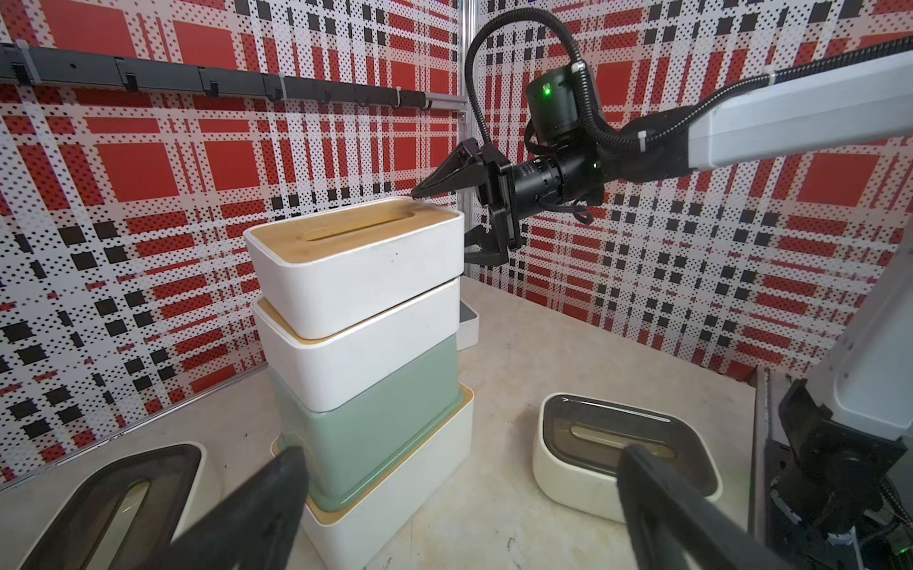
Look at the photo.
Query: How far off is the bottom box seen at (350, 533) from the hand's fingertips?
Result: 28.0 cm
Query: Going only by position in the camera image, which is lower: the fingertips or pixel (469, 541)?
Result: pixel (469, 541)
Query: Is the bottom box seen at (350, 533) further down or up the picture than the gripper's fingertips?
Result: down
